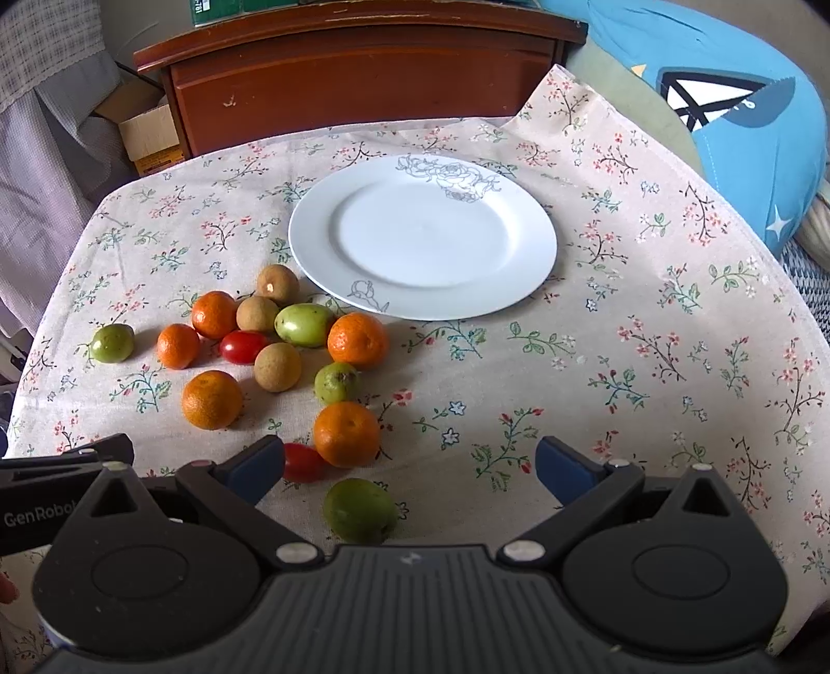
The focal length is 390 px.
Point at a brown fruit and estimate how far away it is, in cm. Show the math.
Location: (278, 284)
Opposite edges: (272, 300), (287, 267)
Size in the image = sqrt((287 - 272)^2 + (300 - 267)^2) = 36 px
Real size: about 2.3 cm
Distance from the camera = focal length * real size / size in the image = 390 * 2.3 / 36 = 24.9 cm
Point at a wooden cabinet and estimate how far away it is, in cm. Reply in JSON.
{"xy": [363, 78], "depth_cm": 33.5}
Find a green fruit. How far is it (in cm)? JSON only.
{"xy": [359, 509], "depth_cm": 15.0}
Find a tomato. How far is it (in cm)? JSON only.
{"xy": [304, 463], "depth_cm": 17.2}
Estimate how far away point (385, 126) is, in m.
0.385
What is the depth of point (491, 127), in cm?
38.0
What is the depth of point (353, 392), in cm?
18.7
